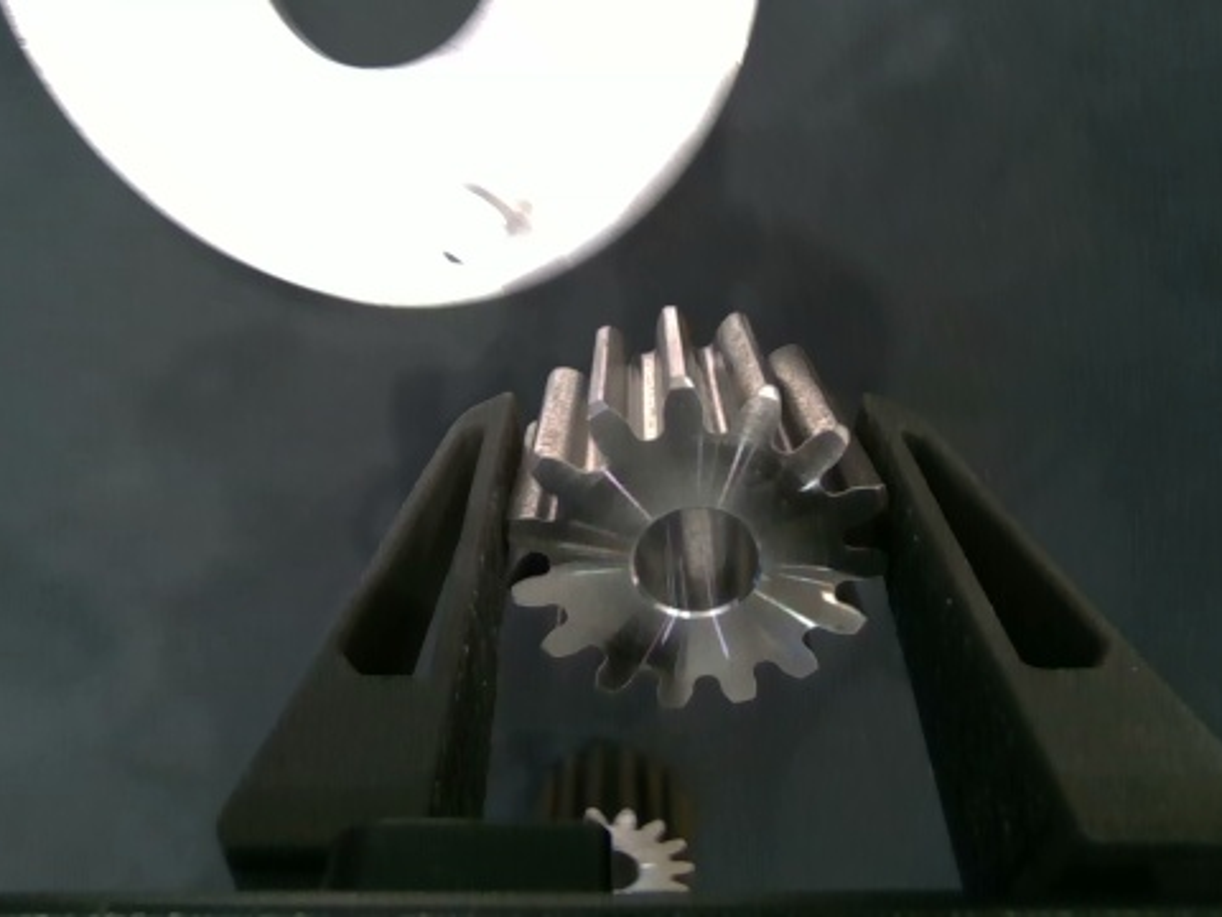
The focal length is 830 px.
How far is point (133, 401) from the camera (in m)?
0.187
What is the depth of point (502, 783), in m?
0.226
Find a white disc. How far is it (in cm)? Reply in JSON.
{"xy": [421, 182], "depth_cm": 16.1}
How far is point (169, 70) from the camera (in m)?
0.154
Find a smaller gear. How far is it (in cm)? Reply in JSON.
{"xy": [640, 844], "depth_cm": 20.0}
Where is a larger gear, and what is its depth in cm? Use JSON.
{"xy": [696, 492], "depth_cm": 10.2}
